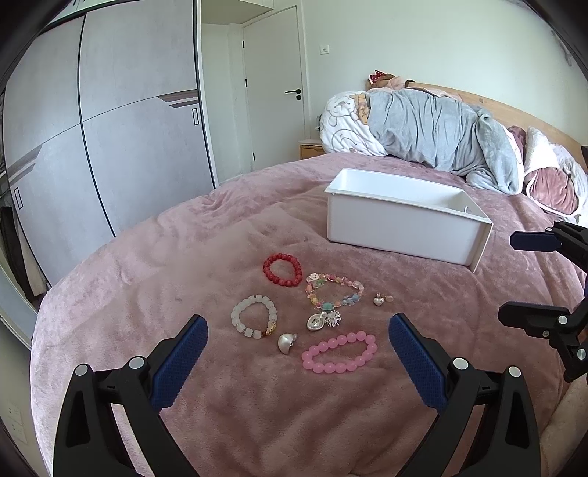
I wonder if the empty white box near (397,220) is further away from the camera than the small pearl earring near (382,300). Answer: yes
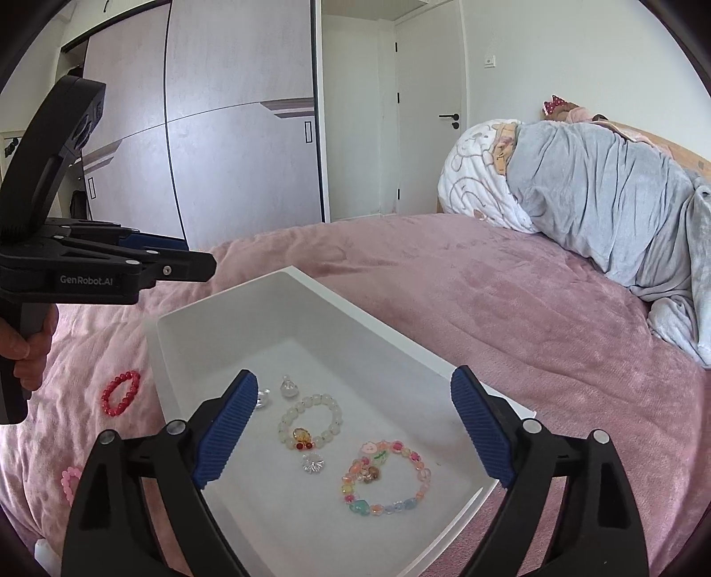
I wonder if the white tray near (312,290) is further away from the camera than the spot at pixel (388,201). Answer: no
